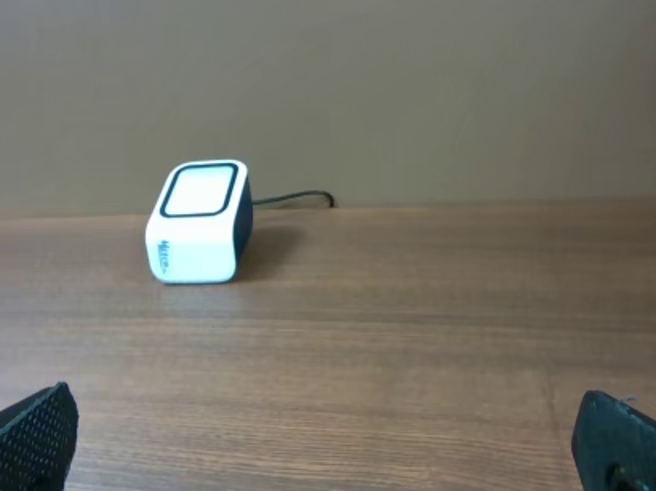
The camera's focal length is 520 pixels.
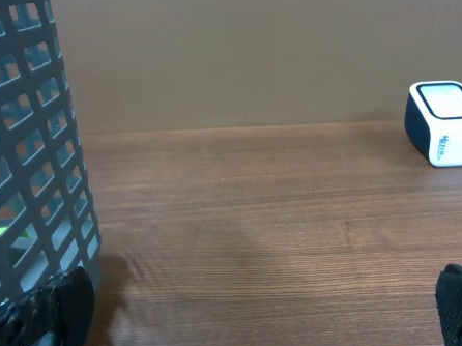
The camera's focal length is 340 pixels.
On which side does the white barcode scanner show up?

Right

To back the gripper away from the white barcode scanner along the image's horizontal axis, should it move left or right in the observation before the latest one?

Right

